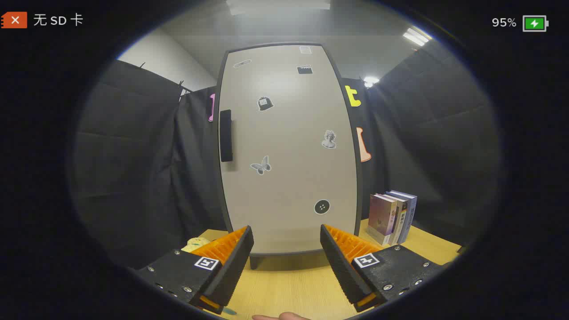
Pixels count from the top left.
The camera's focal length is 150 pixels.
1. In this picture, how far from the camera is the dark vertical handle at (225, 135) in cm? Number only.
31.0
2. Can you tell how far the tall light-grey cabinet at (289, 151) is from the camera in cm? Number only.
34.2
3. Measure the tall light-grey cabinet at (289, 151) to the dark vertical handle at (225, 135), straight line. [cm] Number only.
15.7
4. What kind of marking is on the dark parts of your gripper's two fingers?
Each one has a small black-and-white square marker on it.
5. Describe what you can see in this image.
A fisheye view shows two black and orange gripper fingers in front of a pale cabinet door with stickers on it, with a few upright books to the right and dark curtains on both sides.
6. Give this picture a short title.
Gripper facing a stickered cabinet
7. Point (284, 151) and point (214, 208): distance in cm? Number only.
78.9
